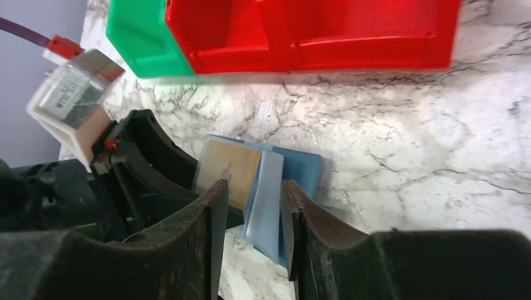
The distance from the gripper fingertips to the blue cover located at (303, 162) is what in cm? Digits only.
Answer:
10.4
